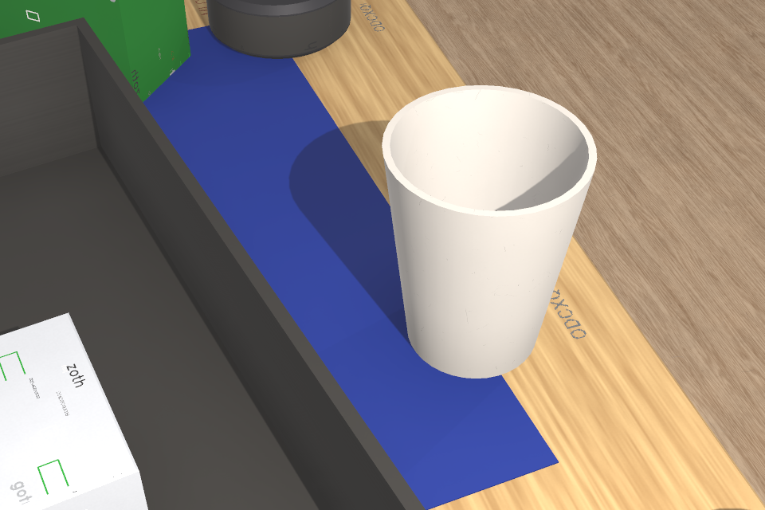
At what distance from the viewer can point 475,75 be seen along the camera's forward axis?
1939 millimetres

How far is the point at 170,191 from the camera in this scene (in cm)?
46.9

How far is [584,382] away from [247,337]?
14.3 cm

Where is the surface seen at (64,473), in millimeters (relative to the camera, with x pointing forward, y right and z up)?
(340, -97, -67)

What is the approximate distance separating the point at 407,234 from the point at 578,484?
117 mm

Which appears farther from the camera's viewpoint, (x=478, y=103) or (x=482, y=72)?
(x=482, y=72)

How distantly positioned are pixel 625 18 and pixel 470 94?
5.671ft

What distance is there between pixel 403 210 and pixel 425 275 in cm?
3.0

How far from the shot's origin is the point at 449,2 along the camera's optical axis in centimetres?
211.8

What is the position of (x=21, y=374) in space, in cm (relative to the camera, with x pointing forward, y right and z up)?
(36.8, -11.9, -4.0)

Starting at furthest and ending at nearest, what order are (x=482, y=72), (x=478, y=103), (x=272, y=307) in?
(x=482, y=72)
(x=478, y=103)
(x=272, y=307)

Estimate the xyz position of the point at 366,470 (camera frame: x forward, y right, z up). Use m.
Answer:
(0.353, -0.005, -0.068)

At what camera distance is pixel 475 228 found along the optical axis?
39.6 centimetres

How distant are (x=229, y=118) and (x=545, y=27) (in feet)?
5.068

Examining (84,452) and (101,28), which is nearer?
(84,452)

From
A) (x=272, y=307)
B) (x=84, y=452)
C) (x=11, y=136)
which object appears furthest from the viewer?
(x=11, y=136)

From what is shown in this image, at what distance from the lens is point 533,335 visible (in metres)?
0.463

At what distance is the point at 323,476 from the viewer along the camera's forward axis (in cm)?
40.2

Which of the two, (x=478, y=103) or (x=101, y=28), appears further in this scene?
(x=101, y=28)

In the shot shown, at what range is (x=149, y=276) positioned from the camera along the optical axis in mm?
506

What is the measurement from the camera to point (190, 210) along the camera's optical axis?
0.449 metres

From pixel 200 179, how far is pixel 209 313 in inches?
4.11

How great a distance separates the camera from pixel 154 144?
465mm
